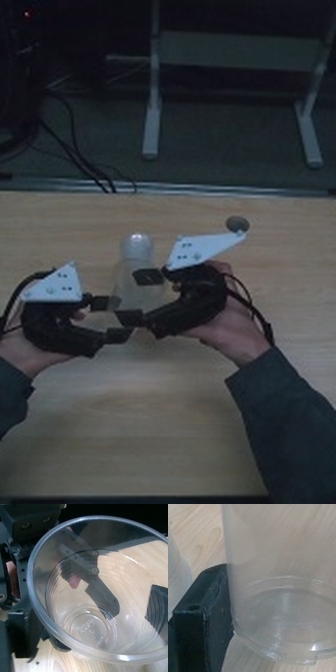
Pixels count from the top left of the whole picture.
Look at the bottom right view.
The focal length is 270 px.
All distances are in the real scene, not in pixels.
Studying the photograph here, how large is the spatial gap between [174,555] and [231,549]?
0.315 feet

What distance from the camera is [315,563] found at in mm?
74

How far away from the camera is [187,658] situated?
7.9 cm

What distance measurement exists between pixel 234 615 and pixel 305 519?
44mm

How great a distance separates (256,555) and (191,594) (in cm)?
2.4

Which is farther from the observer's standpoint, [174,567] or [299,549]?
[174,567]

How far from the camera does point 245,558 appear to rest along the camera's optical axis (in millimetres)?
81

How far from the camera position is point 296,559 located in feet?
0.244

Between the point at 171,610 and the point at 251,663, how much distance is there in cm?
10.2

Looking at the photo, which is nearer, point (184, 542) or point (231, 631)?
point (231, 631)

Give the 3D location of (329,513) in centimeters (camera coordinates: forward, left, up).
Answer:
(6.6, -1.9, 1.9)

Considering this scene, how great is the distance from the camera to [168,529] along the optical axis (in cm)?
16.3

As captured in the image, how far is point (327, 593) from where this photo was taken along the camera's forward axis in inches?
3.10

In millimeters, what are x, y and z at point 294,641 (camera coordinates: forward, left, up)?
(88, -14, -17)

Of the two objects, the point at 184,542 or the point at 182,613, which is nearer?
the point at 182,613

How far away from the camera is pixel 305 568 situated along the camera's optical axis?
7.5 centimetres

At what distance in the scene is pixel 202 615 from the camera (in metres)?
0.076
